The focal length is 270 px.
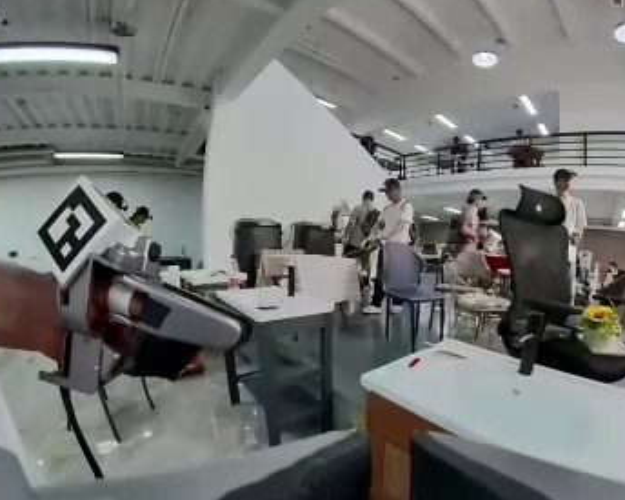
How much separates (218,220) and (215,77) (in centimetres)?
166.8

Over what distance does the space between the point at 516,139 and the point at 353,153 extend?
13.518 feet

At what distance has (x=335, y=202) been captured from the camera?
16.209 ft

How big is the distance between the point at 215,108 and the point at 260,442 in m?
3.16

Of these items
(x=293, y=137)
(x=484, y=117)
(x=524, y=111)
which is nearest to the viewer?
(x=293, y=137)

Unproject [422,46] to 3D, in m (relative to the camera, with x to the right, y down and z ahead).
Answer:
(2.363, -5.172, 5.825)

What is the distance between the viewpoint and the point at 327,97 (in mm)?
7294

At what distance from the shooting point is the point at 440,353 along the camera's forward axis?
73.6 cm

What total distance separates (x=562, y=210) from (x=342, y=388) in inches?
61.40

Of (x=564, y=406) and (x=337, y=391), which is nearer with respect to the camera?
(x=564, y=406)

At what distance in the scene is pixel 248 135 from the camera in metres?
3.63

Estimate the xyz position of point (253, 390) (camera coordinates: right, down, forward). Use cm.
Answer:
(-41.0, 86.7, 164.1)

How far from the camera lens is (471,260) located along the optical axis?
238.5 cm

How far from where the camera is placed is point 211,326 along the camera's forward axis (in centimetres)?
20.9

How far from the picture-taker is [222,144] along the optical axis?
3.08 metres

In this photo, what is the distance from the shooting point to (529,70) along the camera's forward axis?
15.342 feet

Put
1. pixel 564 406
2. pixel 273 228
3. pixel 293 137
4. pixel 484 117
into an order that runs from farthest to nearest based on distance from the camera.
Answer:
pixel 484 117, pixel 293 137, pixel 273 228, pixel 564 406

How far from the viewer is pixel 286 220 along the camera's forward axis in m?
4.23

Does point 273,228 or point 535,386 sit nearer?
point 535,386

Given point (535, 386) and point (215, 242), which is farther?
point (215, 242)

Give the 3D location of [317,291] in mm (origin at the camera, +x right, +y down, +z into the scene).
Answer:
(30, 330, 2194)

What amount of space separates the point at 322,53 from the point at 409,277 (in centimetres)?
669.1

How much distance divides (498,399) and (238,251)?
338.0 centimetres
